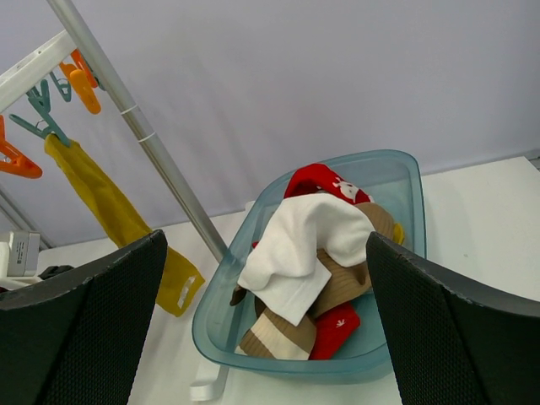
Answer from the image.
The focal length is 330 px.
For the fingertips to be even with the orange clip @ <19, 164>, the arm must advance 14cm.
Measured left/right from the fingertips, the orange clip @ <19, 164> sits 24cm left.
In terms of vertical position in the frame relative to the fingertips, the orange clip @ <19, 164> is further up.
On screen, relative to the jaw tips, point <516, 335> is lower.
